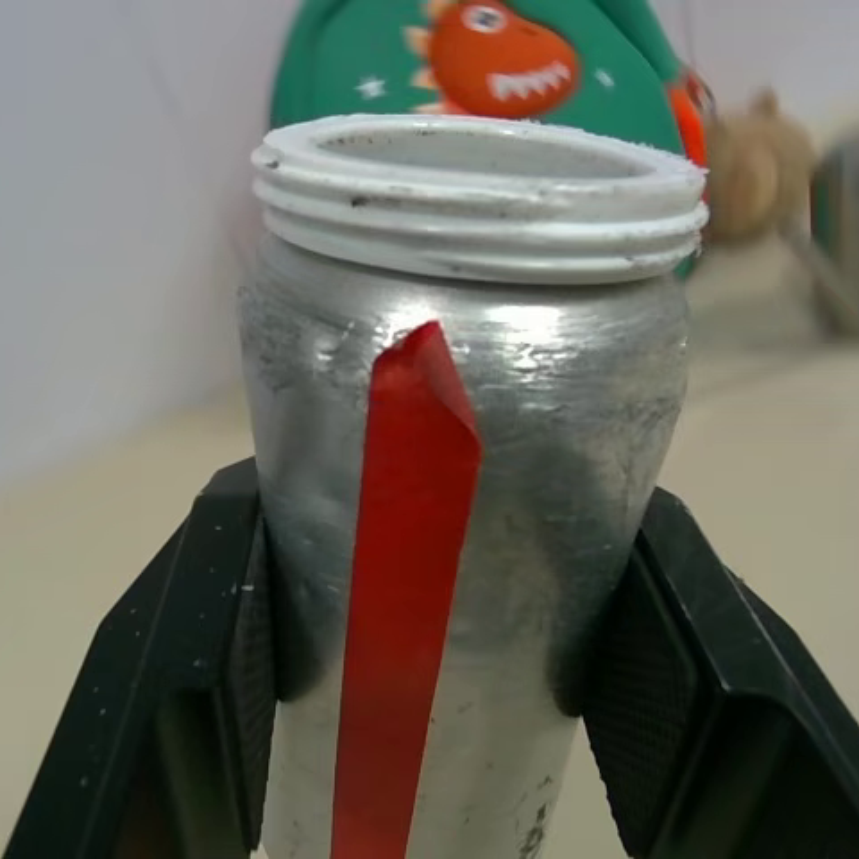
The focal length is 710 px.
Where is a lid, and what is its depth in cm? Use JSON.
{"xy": [471, 197], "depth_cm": 5.6}
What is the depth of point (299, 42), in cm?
44.3
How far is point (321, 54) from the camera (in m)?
0.434
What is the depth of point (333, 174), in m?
0.059
